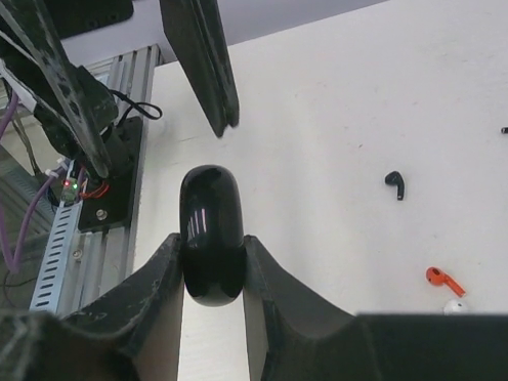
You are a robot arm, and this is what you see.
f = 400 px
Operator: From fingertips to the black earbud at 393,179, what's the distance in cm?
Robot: 31
